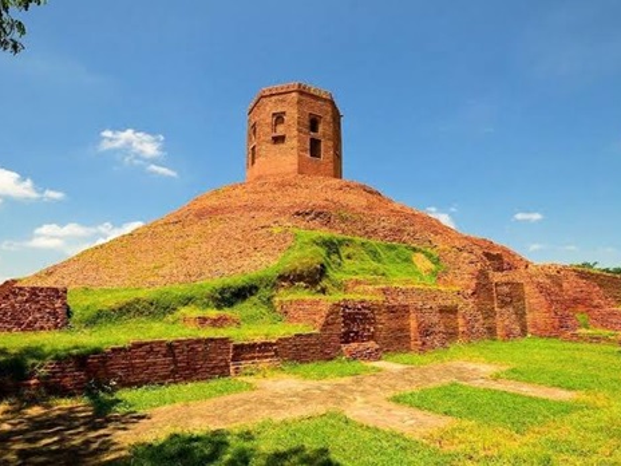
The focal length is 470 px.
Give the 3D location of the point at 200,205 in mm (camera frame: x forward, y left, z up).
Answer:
(28693, 6742, 1678)

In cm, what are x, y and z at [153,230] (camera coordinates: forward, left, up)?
(2543, 850, 11)

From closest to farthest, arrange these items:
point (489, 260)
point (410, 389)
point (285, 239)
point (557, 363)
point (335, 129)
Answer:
1. point (410, 389)
2. point (557, 363)
3. point (285, 239)
4. point (489, 260)
5. point (335, 129)

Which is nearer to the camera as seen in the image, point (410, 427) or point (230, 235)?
point (410, 427)

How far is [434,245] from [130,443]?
22200 millimetres

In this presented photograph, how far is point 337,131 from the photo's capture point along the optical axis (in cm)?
3626

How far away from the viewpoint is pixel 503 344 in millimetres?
17415

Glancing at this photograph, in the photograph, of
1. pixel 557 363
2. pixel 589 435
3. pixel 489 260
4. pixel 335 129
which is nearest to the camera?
pixel 589 435

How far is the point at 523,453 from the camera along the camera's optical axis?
5.60 metres

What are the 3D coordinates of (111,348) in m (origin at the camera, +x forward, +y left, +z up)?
(9.16, 3.86, -2.25)

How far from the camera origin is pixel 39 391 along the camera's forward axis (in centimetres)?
825

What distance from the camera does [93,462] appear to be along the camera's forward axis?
5.38 metres

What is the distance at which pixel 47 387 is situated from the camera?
8.37 metres

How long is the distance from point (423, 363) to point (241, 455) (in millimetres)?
8787

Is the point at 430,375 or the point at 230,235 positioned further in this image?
the point at 230,235

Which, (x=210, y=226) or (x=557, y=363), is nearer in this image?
(x=557, y=363)

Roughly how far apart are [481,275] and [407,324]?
5.94 metres

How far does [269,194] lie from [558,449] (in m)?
23.2

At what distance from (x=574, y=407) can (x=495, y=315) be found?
12.0 meters

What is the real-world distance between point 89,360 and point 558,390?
917cm

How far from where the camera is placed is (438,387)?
951cm

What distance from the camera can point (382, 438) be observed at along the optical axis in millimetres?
6222

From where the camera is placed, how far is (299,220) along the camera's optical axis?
23335 mm
